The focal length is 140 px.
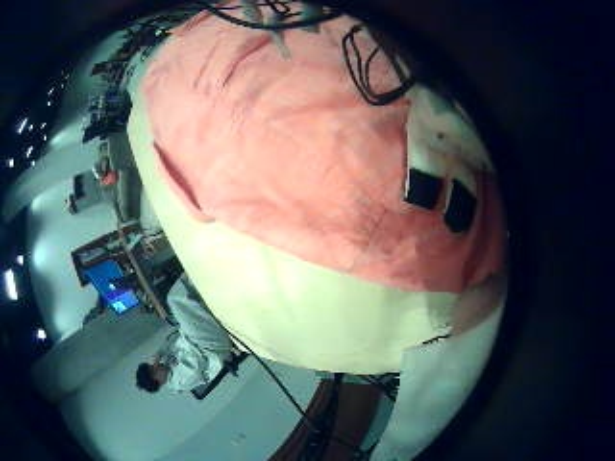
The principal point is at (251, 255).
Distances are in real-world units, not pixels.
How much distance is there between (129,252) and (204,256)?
920 mm

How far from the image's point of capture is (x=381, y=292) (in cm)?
8.9

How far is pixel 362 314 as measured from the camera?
10.6cm

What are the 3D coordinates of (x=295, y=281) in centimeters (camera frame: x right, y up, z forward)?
(4.4, -2.6, 14.0)

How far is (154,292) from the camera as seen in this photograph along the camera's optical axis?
2.673 feet

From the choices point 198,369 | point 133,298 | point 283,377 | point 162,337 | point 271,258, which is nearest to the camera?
point 271,258

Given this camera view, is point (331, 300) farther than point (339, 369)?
No

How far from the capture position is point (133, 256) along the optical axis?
0.795 m

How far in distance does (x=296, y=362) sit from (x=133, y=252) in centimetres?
109.1

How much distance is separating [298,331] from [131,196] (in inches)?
147.99

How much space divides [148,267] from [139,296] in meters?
1.065

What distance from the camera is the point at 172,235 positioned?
282mm

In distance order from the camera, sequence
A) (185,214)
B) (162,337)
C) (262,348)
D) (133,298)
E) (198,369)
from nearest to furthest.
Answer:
(185,214) → (262,348) → (198,369) → (133,298) → (162,337)

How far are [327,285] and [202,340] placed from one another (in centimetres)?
96.3

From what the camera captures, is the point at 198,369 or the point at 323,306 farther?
the point at 198,369

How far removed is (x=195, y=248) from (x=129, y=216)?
4067 millimetres

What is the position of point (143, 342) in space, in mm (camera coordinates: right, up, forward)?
(-1586, -1284, 1568)

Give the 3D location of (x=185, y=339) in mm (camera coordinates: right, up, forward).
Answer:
(-456, -579, 852)

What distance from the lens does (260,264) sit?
15.9cm

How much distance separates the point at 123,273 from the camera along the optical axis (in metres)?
1.203

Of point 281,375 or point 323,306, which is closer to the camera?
point 323,306

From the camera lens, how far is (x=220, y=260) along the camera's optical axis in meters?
0.206

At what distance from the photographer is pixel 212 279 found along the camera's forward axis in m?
0.248
